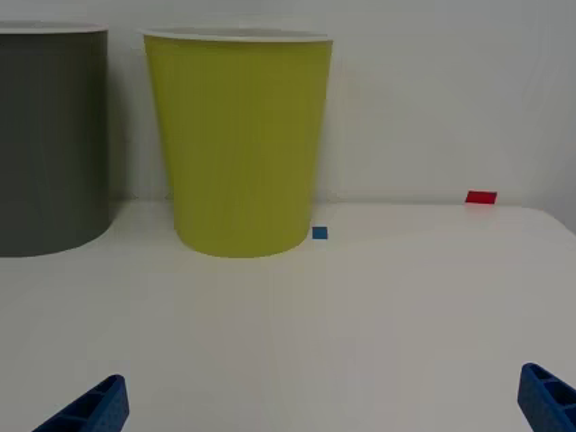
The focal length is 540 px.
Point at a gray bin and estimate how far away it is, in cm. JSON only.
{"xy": [53, 95], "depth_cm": 50.7}
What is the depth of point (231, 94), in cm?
49.8
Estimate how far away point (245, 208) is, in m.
0.56
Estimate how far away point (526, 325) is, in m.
0.49
